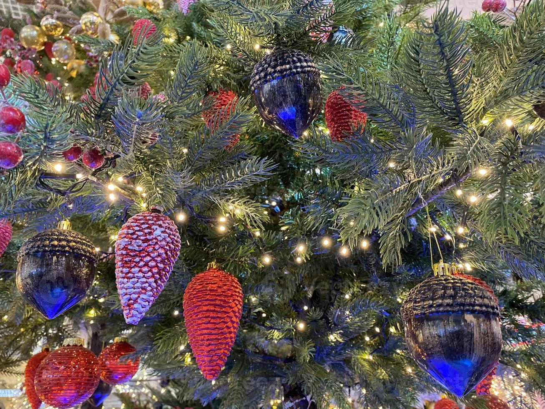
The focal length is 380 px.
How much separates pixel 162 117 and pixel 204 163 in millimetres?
110

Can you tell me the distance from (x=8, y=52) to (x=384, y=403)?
1455mm

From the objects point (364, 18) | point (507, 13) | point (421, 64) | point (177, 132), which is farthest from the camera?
point (507, 13)

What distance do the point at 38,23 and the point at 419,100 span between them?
1.48 meters

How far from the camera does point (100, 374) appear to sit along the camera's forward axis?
2.58ft

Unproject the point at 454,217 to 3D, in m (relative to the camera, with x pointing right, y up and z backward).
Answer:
(0.26, -0.02, -0.54)

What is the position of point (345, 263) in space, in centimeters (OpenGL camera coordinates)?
(14, -12, -73)

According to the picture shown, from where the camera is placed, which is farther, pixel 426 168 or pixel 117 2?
pixel 117 2

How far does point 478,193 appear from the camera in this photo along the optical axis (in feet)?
1.17

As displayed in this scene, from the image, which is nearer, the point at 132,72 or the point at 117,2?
the point at 132,72

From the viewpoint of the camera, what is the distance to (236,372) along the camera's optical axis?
2.31ft

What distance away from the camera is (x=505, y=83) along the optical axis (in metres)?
0.34

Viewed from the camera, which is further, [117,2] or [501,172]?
[117,2]

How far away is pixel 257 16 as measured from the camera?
46 centimetres

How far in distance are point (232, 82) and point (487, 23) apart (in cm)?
42

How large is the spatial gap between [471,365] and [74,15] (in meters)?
1.53

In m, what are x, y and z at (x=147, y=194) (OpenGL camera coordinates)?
(-0.16, 0.01, -0.47)

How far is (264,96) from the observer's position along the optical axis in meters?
0.44

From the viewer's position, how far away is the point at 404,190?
1.32 feet

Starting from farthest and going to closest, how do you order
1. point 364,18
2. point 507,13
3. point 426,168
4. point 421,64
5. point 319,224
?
point 507,13
point 364,18
point 319,224
point 426,168
point 421,64

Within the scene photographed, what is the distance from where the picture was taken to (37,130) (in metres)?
0.33

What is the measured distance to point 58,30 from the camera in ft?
4.05

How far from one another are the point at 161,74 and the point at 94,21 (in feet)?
1.85
